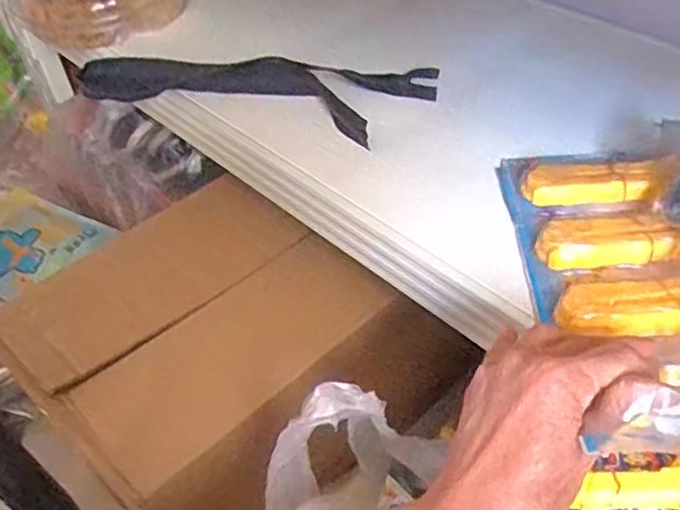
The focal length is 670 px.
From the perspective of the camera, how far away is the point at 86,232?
0.854 metres

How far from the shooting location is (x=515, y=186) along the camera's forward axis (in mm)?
509

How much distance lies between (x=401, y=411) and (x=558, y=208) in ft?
0.734

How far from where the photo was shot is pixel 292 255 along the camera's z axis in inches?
26.46

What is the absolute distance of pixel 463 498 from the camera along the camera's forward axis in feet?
0.957

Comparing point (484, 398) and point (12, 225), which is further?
point (12, 225)

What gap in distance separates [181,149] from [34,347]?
280mm

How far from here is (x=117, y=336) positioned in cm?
61.9

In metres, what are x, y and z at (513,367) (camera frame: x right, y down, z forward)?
(0.082, 0.053, 0.312)

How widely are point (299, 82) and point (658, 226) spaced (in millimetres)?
331

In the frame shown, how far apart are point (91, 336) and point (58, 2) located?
366mm

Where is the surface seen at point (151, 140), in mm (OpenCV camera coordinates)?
(-213, -130, 765)

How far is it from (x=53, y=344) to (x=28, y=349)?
0.020 meters

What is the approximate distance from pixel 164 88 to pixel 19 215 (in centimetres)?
34.3

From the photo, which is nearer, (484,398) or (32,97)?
(484,398)

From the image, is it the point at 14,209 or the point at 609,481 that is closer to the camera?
the point at 609,481

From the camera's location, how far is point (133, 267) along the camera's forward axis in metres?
0.663

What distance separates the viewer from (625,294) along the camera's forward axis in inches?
16.36

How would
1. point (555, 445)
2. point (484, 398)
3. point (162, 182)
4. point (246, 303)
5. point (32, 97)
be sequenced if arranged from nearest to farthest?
point (555, 445) < point (484, 398) < point (246, 303) < point (162, 182) < point (32, 97)

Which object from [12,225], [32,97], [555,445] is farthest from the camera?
[32,97]

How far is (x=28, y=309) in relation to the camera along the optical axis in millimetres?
603

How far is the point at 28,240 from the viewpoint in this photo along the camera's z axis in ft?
2.754

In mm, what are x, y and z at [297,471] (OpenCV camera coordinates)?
(-23, 117, 361)
